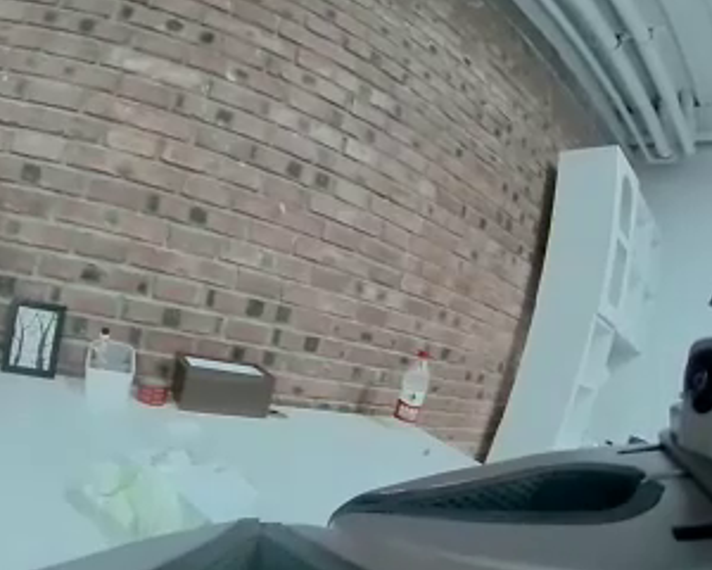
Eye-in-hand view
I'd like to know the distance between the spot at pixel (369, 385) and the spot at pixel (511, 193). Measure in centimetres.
Roughly 93.6 cm in a straight line.
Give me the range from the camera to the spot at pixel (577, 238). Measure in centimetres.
The depth is 140.6 cm.
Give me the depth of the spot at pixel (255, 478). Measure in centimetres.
Maybe 45.3 cm.
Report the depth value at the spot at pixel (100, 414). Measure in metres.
Looks like 0.467 m.
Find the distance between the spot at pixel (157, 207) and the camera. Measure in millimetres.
680 mm or so.
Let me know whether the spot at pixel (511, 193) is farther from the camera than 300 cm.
nope
